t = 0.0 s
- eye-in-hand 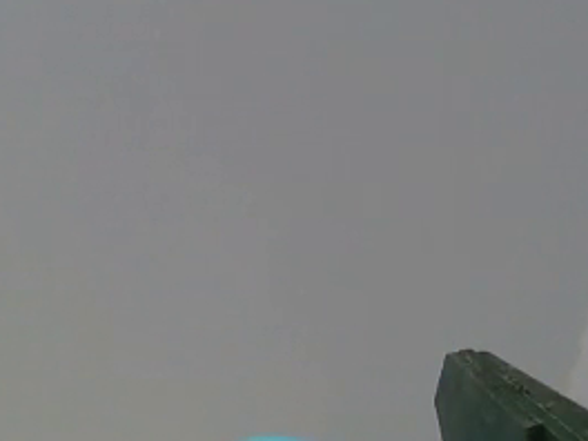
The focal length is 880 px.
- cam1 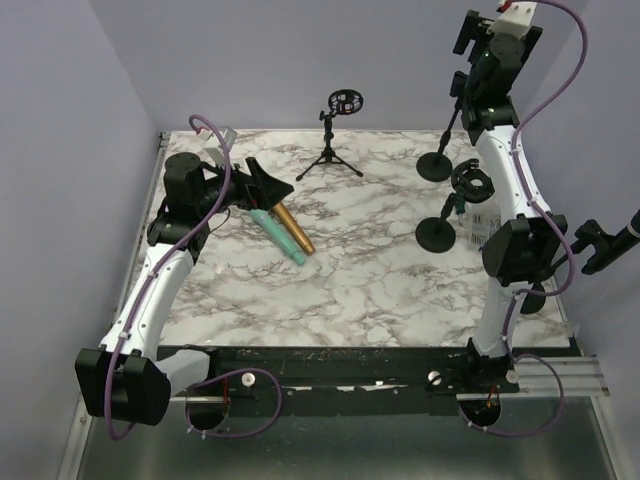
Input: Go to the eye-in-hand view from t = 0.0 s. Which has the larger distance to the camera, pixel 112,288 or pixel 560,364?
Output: pixel 560,364
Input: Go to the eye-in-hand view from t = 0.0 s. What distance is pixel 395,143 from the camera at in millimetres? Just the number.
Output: 377
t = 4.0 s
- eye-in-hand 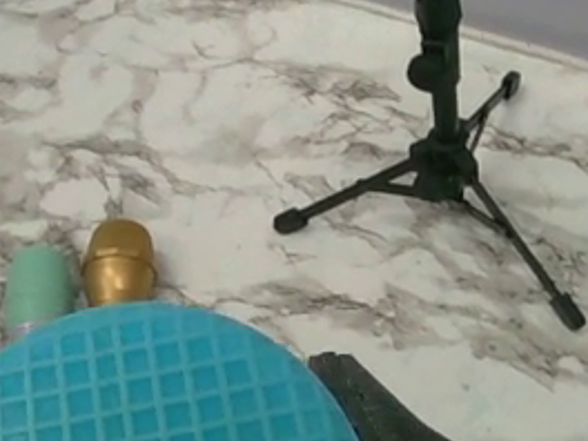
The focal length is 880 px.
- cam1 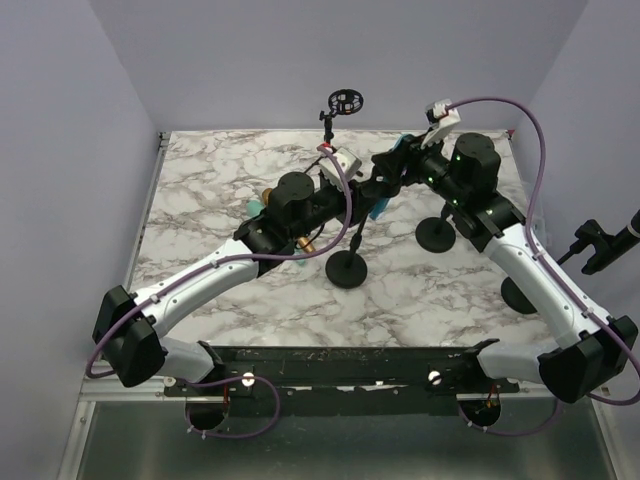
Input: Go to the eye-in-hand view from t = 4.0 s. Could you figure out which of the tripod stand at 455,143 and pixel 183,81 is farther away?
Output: pixel 183,81
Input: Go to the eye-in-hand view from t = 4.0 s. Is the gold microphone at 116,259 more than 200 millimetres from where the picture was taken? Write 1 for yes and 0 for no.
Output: 1
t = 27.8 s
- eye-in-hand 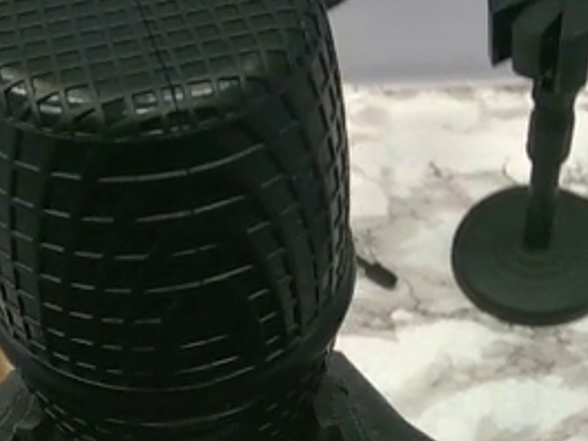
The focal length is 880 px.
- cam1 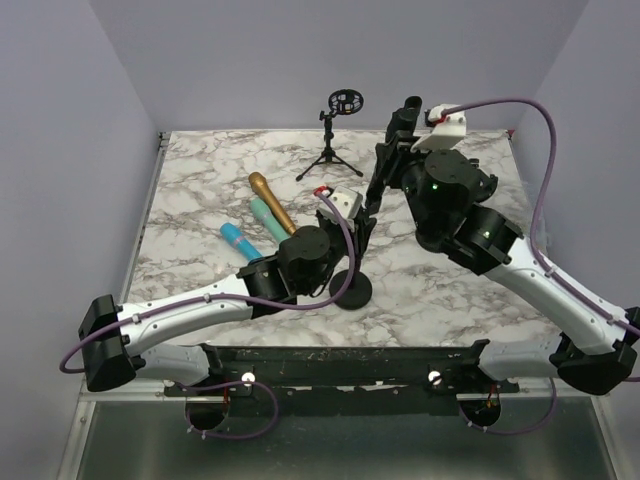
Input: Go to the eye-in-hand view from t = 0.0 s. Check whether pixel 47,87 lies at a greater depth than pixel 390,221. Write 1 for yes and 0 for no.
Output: 0
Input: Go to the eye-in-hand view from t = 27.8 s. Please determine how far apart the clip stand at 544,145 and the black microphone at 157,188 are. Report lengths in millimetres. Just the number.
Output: 457
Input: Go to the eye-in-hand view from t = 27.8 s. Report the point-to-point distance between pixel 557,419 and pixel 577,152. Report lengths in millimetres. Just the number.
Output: 214
